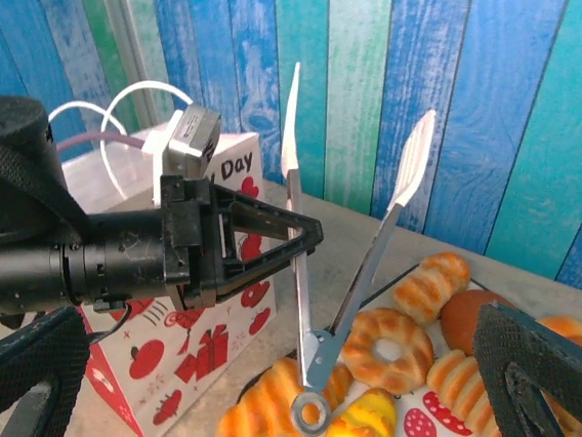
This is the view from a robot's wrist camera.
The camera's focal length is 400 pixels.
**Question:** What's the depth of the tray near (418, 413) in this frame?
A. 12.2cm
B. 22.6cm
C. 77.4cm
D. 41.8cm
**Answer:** D.

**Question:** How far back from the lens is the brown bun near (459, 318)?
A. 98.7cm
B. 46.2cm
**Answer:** B.

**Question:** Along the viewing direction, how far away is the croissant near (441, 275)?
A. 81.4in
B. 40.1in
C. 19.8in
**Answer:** C.

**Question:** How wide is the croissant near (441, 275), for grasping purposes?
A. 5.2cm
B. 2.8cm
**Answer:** A.

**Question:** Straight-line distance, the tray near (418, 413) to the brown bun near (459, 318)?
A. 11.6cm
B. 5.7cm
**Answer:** A.

